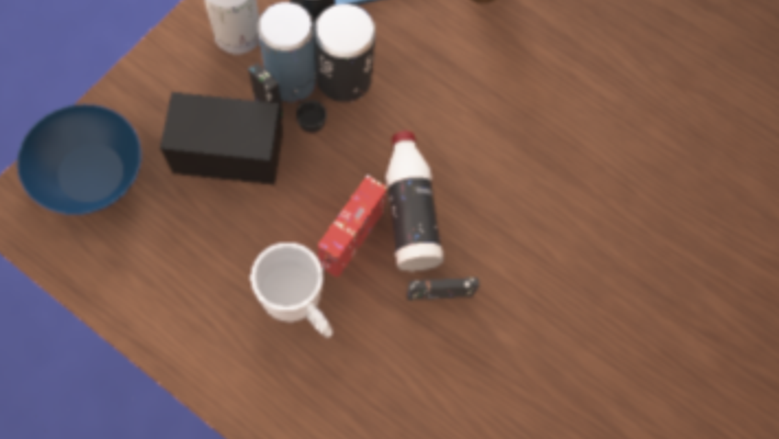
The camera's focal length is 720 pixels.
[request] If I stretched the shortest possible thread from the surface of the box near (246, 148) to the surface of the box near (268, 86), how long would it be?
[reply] 9 millimetres
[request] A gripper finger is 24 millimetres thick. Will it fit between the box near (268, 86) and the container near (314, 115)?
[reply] no
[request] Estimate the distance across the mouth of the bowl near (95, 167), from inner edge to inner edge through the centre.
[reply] 144 millimetres
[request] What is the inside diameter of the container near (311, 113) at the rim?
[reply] 35 millimetres
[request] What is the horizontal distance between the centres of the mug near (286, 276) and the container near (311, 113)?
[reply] 235 millimetres
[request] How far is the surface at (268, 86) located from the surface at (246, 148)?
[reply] 80 millimetres
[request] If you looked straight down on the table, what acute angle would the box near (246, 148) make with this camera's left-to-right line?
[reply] 5 deg
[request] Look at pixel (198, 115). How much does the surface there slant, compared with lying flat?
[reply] 0 deg
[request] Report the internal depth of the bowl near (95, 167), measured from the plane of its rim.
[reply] 41 millimetres
